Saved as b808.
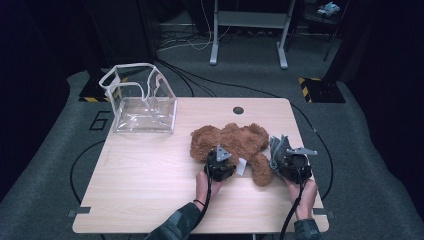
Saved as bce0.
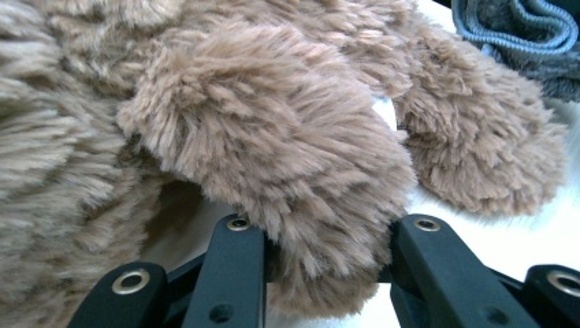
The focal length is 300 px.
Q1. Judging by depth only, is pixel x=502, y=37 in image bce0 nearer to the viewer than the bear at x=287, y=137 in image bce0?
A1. no

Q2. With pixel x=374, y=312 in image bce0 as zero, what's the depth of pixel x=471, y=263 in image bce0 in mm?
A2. -57

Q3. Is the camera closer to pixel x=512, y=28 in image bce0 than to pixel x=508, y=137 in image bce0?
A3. no

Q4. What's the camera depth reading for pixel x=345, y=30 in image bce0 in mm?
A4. 97

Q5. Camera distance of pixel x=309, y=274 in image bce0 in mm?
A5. 77

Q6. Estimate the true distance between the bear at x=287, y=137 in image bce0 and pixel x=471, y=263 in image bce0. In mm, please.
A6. 48

